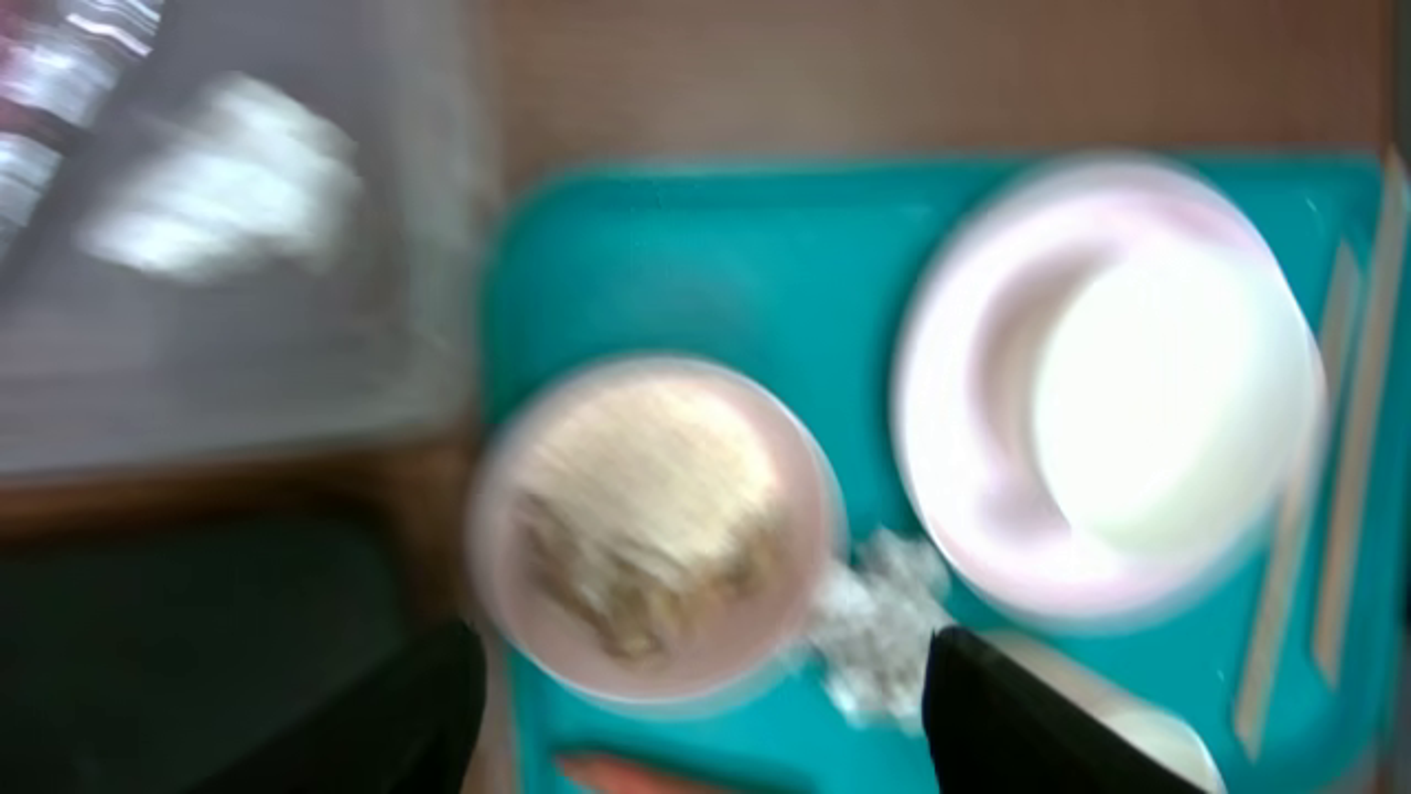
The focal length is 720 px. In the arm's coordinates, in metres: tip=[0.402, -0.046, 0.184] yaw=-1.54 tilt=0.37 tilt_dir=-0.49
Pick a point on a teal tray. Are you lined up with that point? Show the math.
Teal tray: pixel (741, 265)
Where the gripper would land: (619, 428)
Error right in the image: about 0.049 m
Error up in the image: about 0.060 m
Image right, in the arm's axes = (cos(yaw), sin(yaw)) = (cos(-1.54), sin(-1.54)) = (0.031, -1.000)
Image up, in the arm's axes = (-sin(yaw), cos(yaw)) = (1.000, 0.031)
Move = error right * image right + error up * image up = 0.049 * (0.031, -1.000) + 0.060 * (1.000, 0.031) = (0.062, -0.047) m
New position = tip + move = (0.402, -0.046) + (0.062, -0.047) = (0.464, -0.093) m
Distance to move = sqrt(0.062^2 + (-0.047)^2) = 0.078 m
Lined up (within 0.02 m)? 0.078 >= 0.02, so no
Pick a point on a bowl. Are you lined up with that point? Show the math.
Bowl: pixel (741, 638)
Where the gripper would land: (619, 428)
Error right in the image: about 0.044 m
Error up in the image: about -0.076 m
Image right, in the arm's axes = (cos(yaw), sin(yaw)) = (cos(-1.54), sin(-1.54)) = (0.031, -1.000)
Image up, in the arm's axes = (-sin(yaw), cos(yaw)) = (1.000, 0.031)
Move = error right * image right + error up * image up = 0.044 * (0.031, -1.000) + (-0.076) * (1.000, 0.031) = (-0.075, -0.046) m
New position = tip + move = (0.402, -0.046) + (-0.075, -0.046) = (0.327, -0.092) m
Distance to move = sqrt((-0.075)^2 + (-0.046)^2) = 0.088 m
Lined up (within 0.02 m)? 0.088 >= 0.02, so no
